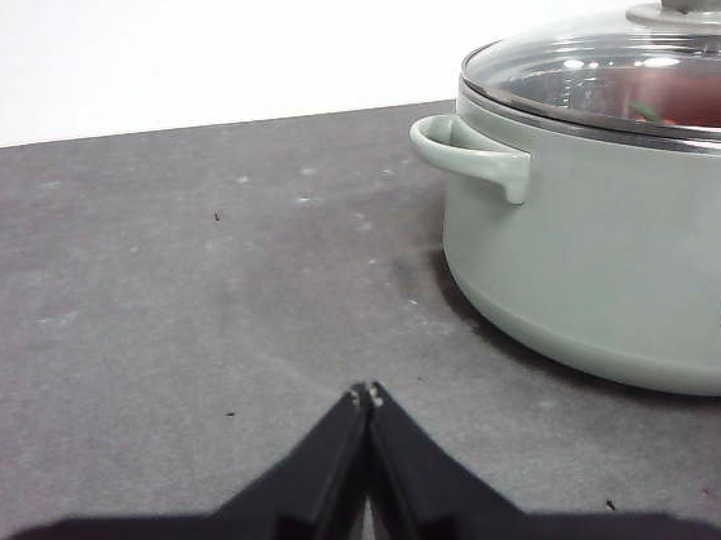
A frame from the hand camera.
Kindly provide the distance between the pot at (615,259) and the surface at (694,385). Measure in centimeters. A rough figure will do. 7
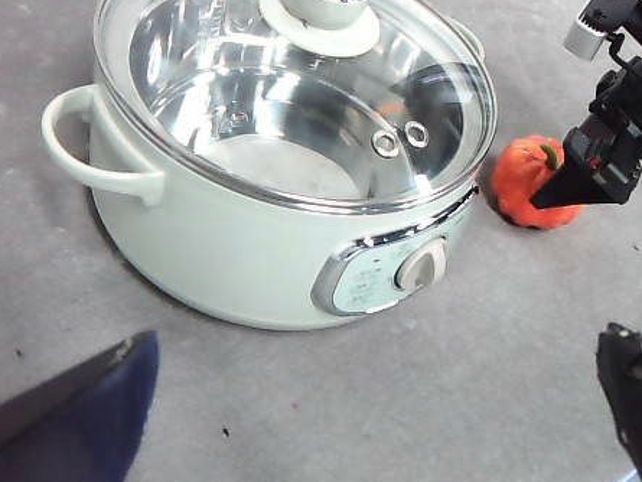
Kindly provide the distance between the surface at (81,147) and the pot at (234,235). Measure in centimeters. A rough figure will do. 21
